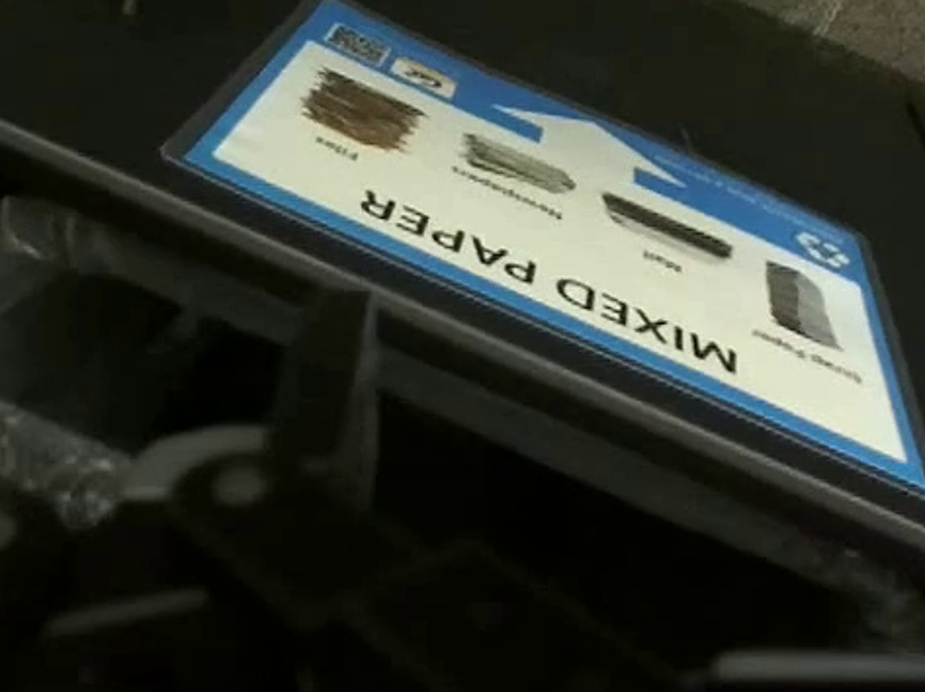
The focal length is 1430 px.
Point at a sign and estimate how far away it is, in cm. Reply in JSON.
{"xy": [411, 151], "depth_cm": 56.2}
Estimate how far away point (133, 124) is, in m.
0.491
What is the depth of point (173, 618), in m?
0.108
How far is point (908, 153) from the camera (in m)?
0.855
